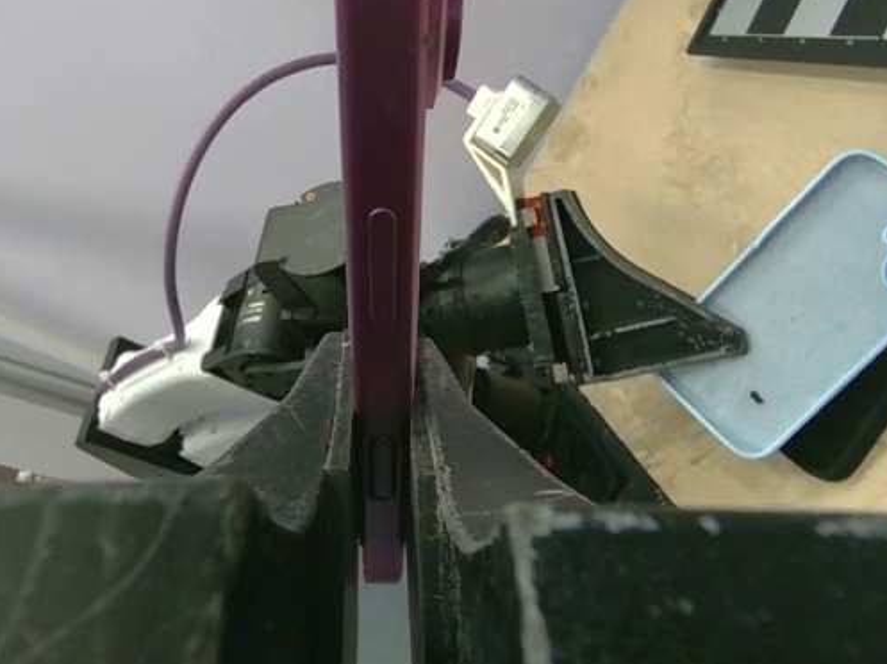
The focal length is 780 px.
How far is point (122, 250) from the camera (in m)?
0.806
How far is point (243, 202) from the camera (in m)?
0.775
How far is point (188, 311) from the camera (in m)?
0.825
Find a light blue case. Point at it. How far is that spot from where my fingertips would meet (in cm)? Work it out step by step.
Where the fingertips would meet: pixel (381, 396), depth: about 14.8 cm
Light blue case: pixel (820, 291), depth: about 38.5 cm
Ahead = object depth - fingertip depth = 38.5 - 14.8 = 23.7 cm
Right of the fingertips: about 21.6 cm
Down from the fingertips: about -1.0 cm
Straight-line distance = sqrt(ahead^2 + right^2 + down^2) = sqrt(23.7^2 + 21.6^2 + (-1.0)^2) = 32.1 cm
